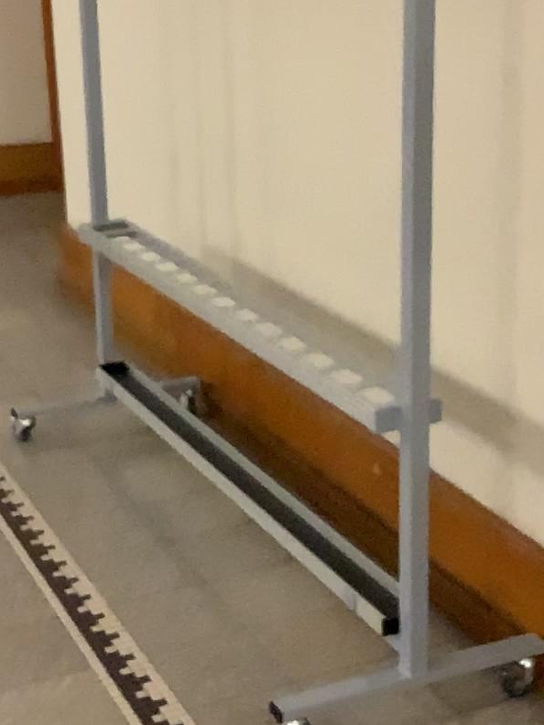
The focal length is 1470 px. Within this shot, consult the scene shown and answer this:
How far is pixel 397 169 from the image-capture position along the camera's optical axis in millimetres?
2243

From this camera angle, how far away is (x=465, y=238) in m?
2.60

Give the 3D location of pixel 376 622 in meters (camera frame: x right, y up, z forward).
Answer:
(0.18, -0.45, 2.63)

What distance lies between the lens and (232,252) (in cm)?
359

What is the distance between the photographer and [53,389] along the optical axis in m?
3.87

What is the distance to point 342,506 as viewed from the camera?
310 cm

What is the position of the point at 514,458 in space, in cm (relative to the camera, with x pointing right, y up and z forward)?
(42, -16, 259)

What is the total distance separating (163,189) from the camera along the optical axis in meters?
4.02

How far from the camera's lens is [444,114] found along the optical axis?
257 centimetres

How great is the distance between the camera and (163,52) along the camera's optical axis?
385cm

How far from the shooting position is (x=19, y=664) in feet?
8.61
